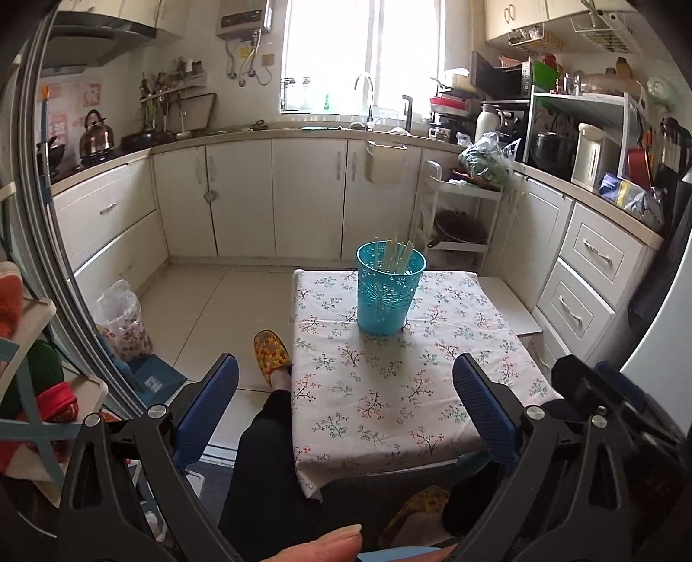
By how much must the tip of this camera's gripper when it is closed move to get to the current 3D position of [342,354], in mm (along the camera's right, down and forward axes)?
(-2, 105, 363)

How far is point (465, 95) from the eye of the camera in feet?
4.062

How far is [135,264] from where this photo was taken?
1118 millimetres

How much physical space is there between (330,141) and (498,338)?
1109 millimetres

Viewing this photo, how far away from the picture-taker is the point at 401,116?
1551mm

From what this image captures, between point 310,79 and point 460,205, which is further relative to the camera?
point 310,79

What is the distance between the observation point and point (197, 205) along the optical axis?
1.301 m

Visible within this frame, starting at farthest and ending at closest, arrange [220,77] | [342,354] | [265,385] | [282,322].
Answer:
[220,77] > [282,322] > [265,385] > [342,354]

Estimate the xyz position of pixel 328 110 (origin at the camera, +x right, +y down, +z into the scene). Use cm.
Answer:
(-10.6, -116.4, 155.5)

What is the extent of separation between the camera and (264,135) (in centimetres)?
112.6

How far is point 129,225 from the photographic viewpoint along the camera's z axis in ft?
3.418

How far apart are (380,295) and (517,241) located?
88.9 cm

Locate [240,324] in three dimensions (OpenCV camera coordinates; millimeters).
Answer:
(-470, 196, 1140)

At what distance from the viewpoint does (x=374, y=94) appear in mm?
1507

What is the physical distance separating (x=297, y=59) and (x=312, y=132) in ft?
2.721

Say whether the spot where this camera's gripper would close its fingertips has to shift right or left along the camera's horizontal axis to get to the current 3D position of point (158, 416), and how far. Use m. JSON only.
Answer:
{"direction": "left", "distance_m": 0.058}

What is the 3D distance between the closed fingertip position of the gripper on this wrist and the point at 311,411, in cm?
30.7

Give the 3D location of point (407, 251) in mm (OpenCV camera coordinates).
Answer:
(132, -60, 538)

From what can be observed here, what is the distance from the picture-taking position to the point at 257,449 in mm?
344

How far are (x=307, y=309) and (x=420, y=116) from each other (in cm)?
169.7

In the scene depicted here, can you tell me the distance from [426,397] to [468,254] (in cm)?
108.1

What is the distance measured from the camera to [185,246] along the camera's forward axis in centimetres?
143.6

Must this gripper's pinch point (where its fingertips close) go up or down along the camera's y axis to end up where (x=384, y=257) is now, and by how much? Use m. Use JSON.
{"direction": "up", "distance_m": 0.085}

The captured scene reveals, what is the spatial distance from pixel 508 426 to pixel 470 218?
4.830 feet

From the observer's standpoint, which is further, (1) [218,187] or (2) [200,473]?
(1) [218,187]

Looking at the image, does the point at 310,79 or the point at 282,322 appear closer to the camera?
the point at 282,322

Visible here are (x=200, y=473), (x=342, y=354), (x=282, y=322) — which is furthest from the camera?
(x=282, y=322)
